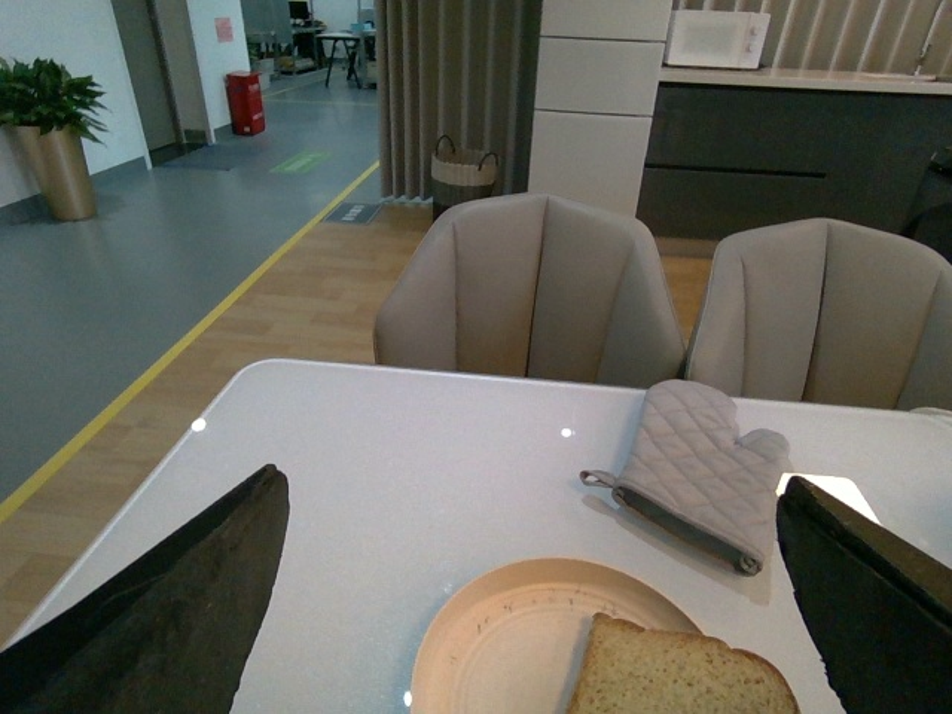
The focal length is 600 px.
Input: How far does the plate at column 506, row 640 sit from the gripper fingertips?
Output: 15.8 inches
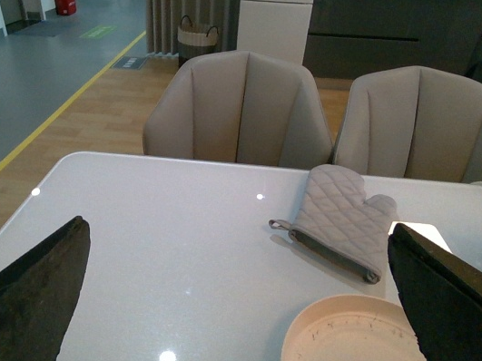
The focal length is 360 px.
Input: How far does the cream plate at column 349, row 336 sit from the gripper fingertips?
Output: 16.4 inches
